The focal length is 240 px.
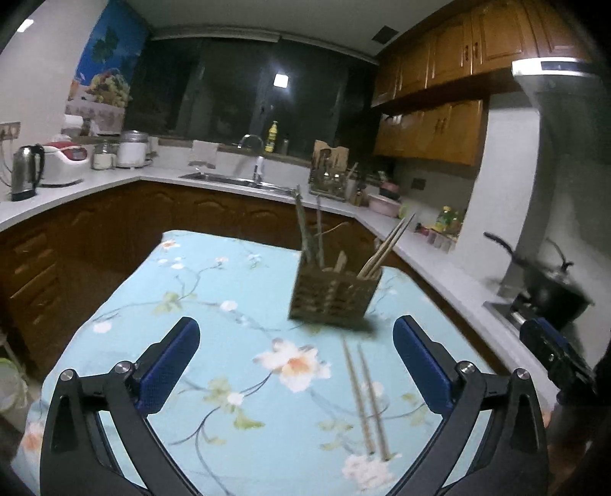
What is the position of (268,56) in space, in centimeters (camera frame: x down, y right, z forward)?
(-175.8, -22.9, 159.1)

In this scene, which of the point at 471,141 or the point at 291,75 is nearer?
the point at 471,141

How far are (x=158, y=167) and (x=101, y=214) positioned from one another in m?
0.91

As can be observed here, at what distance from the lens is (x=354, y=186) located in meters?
1.80

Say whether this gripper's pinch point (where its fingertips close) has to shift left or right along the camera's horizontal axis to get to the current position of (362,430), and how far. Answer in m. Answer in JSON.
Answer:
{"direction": "right", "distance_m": 0.087}

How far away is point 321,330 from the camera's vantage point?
414mm

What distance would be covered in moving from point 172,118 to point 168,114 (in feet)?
0.19

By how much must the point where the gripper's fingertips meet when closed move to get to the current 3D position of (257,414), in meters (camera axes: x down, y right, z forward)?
(0.161, -0.043, 0.098)

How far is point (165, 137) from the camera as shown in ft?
5.41

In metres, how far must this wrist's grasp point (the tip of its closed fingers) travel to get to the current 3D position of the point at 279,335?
0.27

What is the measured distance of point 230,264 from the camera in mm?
564

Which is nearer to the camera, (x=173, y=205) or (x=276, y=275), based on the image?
(x=276, y=275)

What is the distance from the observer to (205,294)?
429 mm

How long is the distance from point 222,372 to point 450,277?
79.1cm

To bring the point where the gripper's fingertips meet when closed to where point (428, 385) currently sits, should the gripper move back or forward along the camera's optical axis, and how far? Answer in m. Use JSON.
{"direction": "back", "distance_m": 0.063}

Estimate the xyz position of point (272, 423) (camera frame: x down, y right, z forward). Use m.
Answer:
(0.203, -0.026, 0.221)

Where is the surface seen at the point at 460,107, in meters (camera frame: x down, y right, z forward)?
(-0.745, 0.863, 0.819)

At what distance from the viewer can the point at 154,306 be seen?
1.157ft

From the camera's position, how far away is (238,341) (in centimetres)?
34.0

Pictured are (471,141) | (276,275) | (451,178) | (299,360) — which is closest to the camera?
(299,360)

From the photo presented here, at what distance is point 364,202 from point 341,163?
1.251 ft

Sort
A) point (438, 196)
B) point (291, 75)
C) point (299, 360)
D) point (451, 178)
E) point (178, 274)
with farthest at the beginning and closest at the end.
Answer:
point (291, 75) > point (438, 196) > point (451, 178) > point (178, 274) > point (299, 360)

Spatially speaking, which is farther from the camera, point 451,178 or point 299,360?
point 451,178

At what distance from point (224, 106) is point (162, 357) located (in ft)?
7.19

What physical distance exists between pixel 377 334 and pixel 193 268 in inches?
16.66

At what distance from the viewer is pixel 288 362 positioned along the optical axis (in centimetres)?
32.3

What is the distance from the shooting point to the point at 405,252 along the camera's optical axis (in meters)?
0.86
